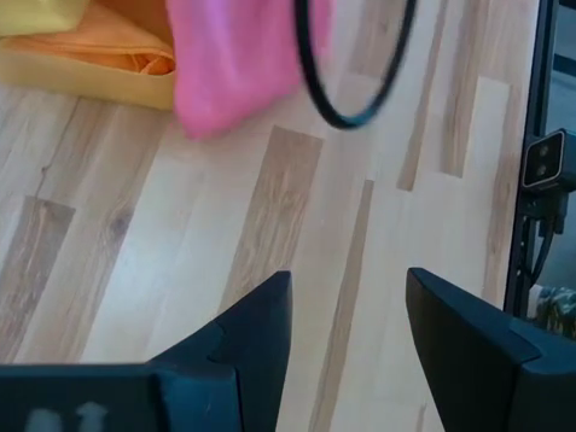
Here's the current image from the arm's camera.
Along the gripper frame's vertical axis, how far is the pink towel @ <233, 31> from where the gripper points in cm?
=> up 8.5 cm
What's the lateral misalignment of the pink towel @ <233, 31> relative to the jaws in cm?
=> left 6.5 cm
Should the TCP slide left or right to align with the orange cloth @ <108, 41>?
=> left
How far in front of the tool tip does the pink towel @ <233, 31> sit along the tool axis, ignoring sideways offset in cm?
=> 20.2 cm
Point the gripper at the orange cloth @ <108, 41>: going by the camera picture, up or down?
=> up
